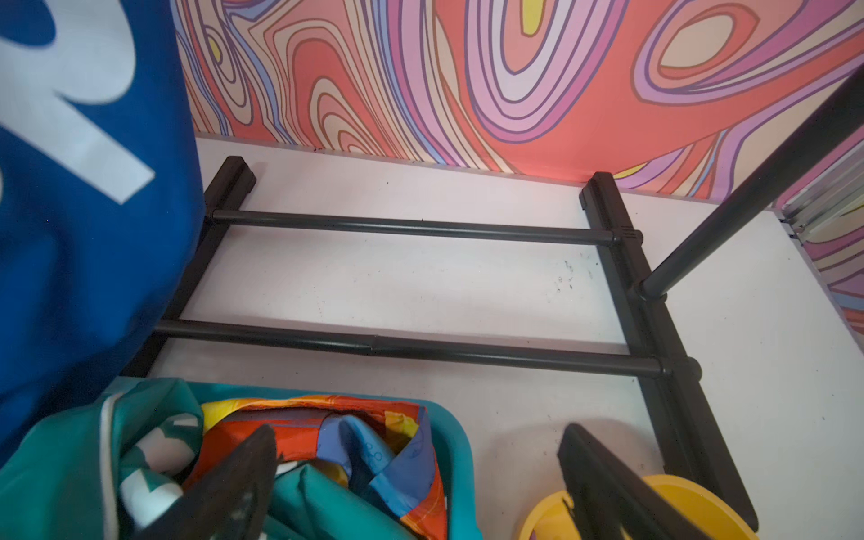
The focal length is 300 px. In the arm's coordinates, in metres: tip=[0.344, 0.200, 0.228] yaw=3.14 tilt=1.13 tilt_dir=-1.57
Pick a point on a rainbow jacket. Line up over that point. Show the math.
Rainbow jacket: pixel (383, 449)
Going straight down, the gripper lands at: (419, 478)
Gap right in the picture: about -0.022 m
Gap up in the picture: about 0.014 m
Picture right, in the arm's axes = (cos(yaw), sin(yaw)) = (cos(3.14), sin(3.14)) = (-1.000, 0.002)
Picture up, in the arm's axes = (-sin(yaw), cos(yaw)) = (-0.002, -1.000)
Move = gap right * picture right + gap up * picture up = -0.022 * (-1.000, 0.002) + 0.014 * (-0.002, -1.000) = (0.022, -0.014) m
New position = tip + move = (0.344, 0.200) + (0.022, -0.014) = (0.366, 0.186) m
Length of the move = sqrt(0.022^2 + (-0.014)^2) = 0.026 m
Lined up to begin with (within 0.02 m)? 0.026 >= 0.02, so no
